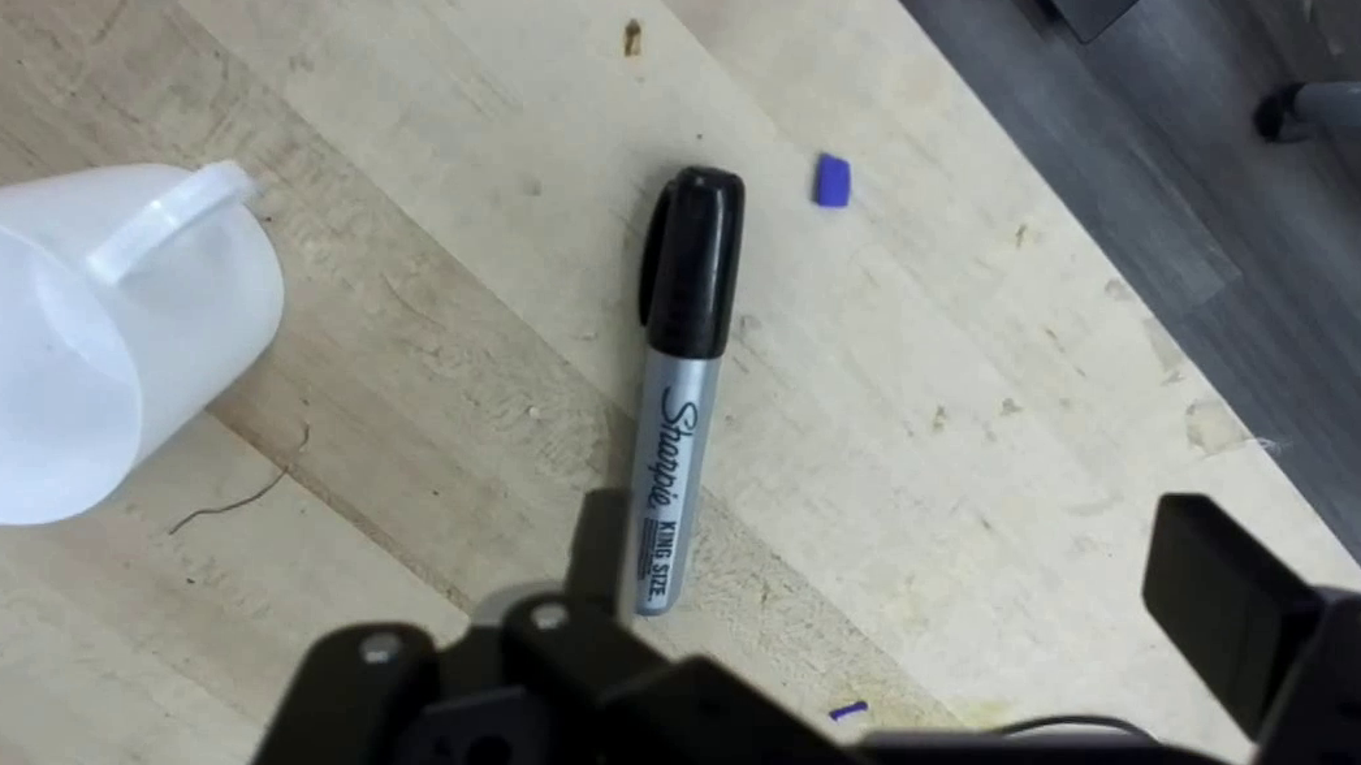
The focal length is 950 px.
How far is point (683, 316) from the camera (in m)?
0.26
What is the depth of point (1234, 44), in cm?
112.5
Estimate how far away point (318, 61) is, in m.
0.26
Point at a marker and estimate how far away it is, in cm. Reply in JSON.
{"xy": [690, 259], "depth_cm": 25.6}
